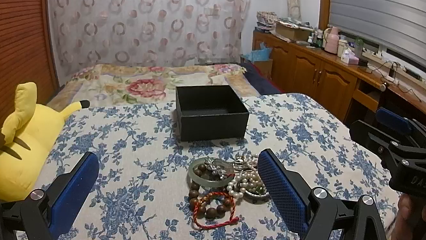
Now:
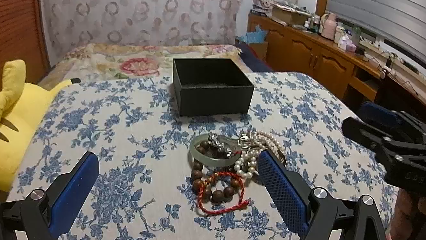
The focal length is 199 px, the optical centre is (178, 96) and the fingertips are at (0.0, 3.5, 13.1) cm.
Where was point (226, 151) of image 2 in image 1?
[220, 174]
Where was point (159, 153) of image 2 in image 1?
[161, 175]
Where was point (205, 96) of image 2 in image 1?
[203, 123]
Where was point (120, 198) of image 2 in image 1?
[126, 213]
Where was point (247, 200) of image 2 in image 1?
[238, 216]
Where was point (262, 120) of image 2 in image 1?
[257, 143]
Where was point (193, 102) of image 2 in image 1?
[192, 129]
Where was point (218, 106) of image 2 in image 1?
[216, 132]
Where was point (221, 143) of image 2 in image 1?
[216, 167]
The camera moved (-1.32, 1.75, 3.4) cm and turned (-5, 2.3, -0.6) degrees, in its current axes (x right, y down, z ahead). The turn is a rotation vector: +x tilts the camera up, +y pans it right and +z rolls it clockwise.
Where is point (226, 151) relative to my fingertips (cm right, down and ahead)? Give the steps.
Match in image 1: (220, 174)
Lens distortion: small
Without the rotation = (220, 174) rotated by (5, -2.3, 0.6) degrees = (210, 154)
Disparity in x = 210 - 226 = -16 px
Pixels from centre = 210 - 178 = 32 px
Depth = (focal length * move right - pixels from centre * move ahead) / disparity = (199 * (-1.32) - 32 * 3.4) / (-16) = (-262.68 - 108.8) / (-16) = -371.48 / (-16) = 23.2 cm
Right of the camera ≈ 5.9 cm
Down from the camera ≈ 6.7 cm
From the fingertips = (right, down, depth) - fingertips = (5.9, 6.7, 23.2) - (0.0, 3.5, 13.1) = (5.9, 3.2, 10.1) cm
Between the fingers? no
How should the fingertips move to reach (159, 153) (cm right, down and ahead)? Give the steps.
Match in image 1: (161, 175)
Lens distortion: small
Without the rotation = (161, 175) rotated by (5, -2.3, 0.6) degrees = (153, 156)
Disparity in x = 153 - 159 = -6 px, too small to triangulate
Depth ≈ 26.6 cm
Right of the camera ≈ -2.6 cm
Down from the camera ≈ 7.9 cm
From the fingertips = (right, down, depth) - fingertips = (-2.6, 7.9, 26.6) - (0.0, 3.5, 13.1) = (-2.6, 4.4, 13.5) cm
Between the fingers? no
